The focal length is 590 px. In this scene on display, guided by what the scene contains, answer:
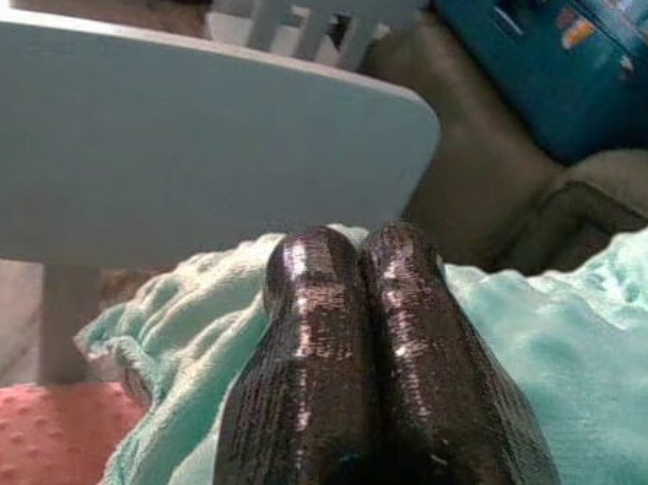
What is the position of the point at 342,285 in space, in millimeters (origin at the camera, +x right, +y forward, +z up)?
(3, 78, -6)

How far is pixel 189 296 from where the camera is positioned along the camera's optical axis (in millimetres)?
153

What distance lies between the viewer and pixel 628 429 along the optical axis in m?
0.10

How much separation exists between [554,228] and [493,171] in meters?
0.14

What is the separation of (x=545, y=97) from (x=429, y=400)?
0.93 meters

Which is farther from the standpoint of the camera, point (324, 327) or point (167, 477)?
point (167, 477)

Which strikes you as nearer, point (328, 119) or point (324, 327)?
point (324, 327)

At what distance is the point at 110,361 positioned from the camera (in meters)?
0.17

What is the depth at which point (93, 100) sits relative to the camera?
16.01 inches

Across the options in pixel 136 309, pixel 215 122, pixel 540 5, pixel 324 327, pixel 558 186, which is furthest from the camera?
pixel 540 5

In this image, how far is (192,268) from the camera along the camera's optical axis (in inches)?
6.72

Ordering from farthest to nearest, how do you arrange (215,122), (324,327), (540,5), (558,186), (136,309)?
(540,5)
(558,186)
(215,122)
(136,309)
(324,327)

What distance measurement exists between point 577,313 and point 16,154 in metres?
0.40

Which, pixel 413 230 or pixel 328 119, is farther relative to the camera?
pixel 328 119

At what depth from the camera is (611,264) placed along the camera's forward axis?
21.5 cm

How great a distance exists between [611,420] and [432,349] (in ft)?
0.19

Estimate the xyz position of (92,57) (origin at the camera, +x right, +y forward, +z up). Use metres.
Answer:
(-0.158, 0.391, 0.126)

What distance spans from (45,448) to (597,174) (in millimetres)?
684

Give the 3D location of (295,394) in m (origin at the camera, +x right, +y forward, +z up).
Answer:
(-0.003, 0.060, -0.016)

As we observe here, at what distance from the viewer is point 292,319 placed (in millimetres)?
71

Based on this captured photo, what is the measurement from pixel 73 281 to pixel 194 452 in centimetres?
42.6

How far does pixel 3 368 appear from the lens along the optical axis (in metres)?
0.88

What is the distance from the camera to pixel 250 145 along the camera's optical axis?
460 mm
